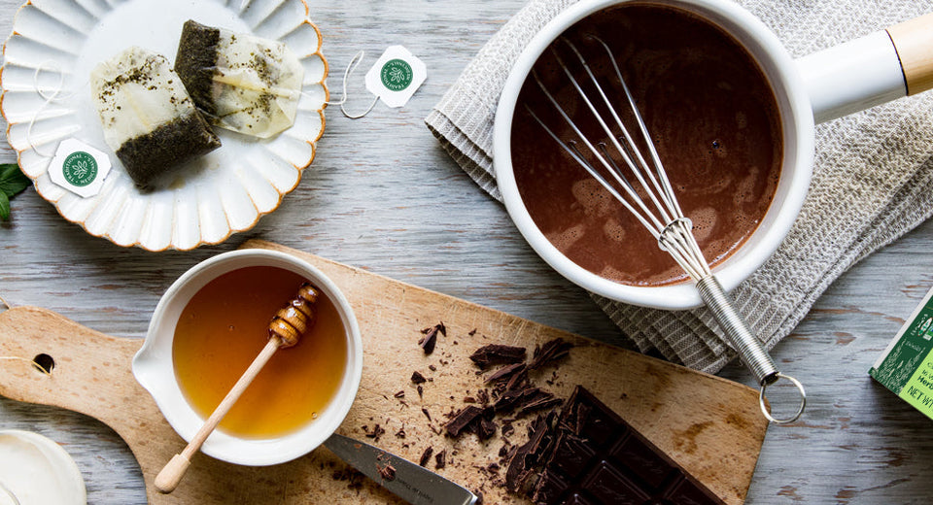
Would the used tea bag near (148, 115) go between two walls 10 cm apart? yes
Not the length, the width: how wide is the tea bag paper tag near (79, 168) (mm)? 28 mm
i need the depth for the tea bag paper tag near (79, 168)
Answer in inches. 20.5 in
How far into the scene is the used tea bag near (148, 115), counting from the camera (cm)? 52.0 cm
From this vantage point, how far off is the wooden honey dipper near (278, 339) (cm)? 48.7 cm
